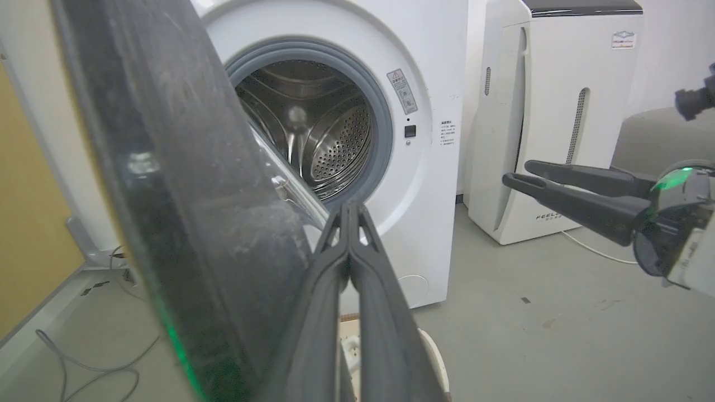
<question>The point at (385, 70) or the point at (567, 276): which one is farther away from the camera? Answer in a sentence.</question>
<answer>My answer is the point at (567, 276).</answer>
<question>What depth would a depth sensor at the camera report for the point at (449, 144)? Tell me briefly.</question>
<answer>522 millimetres, roughly.</answer>
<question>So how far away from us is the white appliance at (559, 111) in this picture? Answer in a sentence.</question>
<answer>It's 712 millimetres away.</answer>
